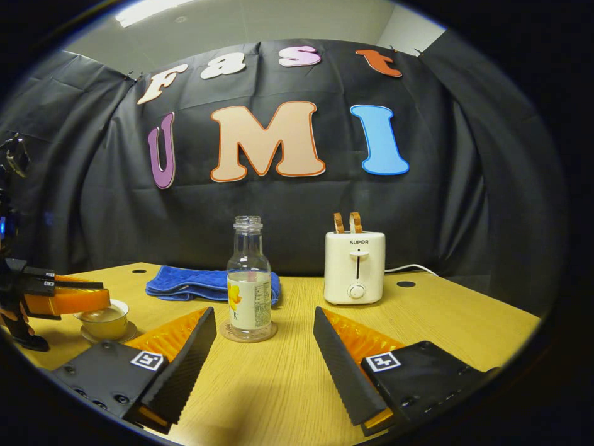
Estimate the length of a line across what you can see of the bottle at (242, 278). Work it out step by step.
Actual size ≈ 5.4 cm
Opposite edges: (227, 279), (270, 277)
Size in pixels = √((270 - 227)² + (279 - 277)²) = 43 px
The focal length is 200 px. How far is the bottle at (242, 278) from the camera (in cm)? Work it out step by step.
Distance from the camera = focal length · actual size / size in pixels = 200 · 5.4 / 43 = 25.1 cm
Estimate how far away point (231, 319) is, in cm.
25.0
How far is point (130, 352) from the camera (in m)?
0.06
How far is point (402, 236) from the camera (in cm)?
51.5
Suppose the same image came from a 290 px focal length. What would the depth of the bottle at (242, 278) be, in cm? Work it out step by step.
Distance from the camera = focal length · actual size / size in pixels = 290 · 5.4 / 43 = 36.4 cm
